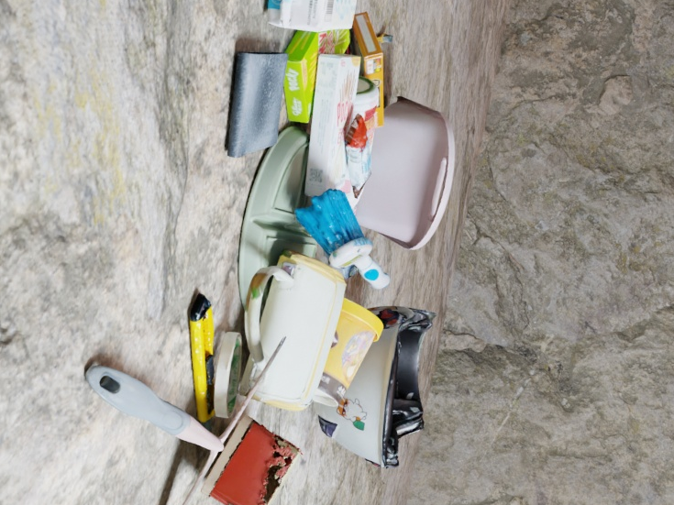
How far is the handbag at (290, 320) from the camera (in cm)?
88.6
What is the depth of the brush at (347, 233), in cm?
99.9
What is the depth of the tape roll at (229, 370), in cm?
84.8
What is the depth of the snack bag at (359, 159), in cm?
98.5
